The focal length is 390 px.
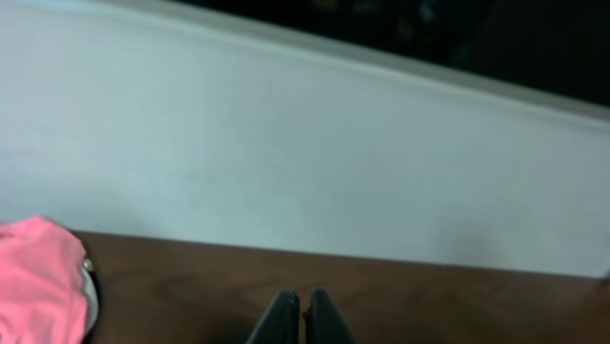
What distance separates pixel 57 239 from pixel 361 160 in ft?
1.467

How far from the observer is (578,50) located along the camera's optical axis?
0.682 m

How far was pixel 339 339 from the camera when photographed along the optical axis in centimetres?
6.7

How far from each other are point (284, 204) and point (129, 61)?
0.323 meters

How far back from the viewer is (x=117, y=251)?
2.008 feet

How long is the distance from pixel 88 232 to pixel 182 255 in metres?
0.155

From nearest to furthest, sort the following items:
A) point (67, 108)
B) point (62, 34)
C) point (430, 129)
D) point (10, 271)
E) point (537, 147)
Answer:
point (10, 271) → point (62, 34) → point (67, 108) → point (430, 129) → point (537, 147)

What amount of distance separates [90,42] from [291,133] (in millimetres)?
285

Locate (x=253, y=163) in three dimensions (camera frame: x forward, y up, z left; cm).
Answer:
(59.7, 1.4, 7.9)

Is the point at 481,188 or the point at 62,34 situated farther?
the point at 481,188

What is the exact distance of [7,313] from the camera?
0.379m

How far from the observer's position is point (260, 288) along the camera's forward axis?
2.098 ft

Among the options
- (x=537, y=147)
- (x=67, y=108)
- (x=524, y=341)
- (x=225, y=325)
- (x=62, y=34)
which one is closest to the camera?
(x=62, y=34)

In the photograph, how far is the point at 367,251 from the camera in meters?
0.759

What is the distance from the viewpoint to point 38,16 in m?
0.432

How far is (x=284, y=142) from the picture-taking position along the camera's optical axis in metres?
0.584

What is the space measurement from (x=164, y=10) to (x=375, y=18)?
30.5 centimetres

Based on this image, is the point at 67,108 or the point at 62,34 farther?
the point at 67,108

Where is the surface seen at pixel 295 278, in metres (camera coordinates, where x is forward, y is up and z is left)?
(0.677, -0.186, 0.017)

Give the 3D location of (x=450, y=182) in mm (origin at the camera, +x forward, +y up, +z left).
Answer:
(685, -18, -255)

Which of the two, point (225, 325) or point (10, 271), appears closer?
point (10, 271)

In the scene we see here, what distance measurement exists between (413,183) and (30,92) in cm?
58.3

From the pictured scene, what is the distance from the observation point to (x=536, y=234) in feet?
2.668
